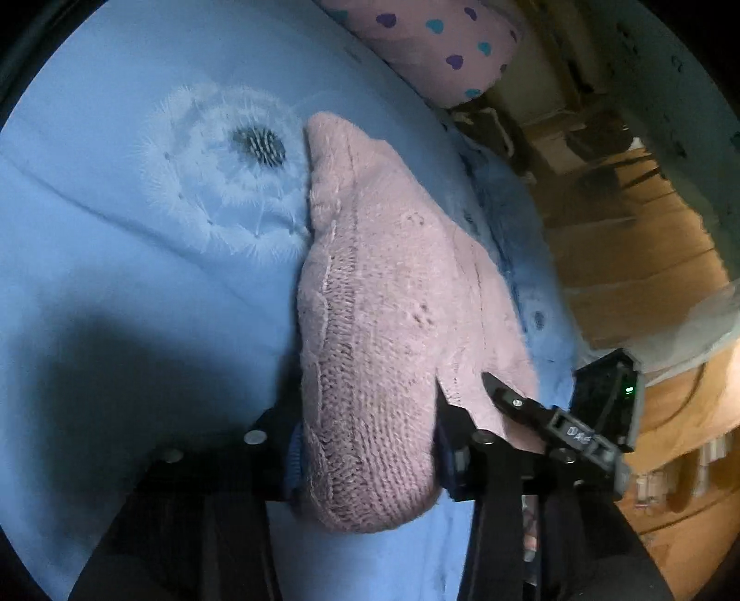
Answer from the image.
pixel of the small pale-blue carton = Not visible.
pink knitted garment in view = True.
